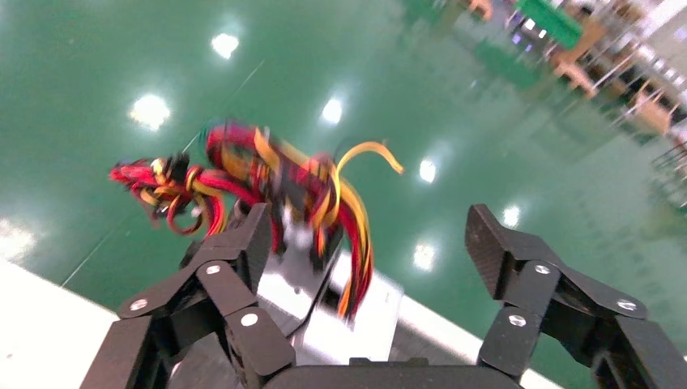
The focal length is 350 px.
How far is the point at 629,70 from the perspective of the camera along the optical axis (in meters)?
4.443

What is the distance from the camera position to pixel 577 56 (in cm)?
425.1

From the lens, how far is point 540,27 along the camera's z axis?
4207 mm

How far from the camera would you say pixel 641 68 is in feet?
14.497
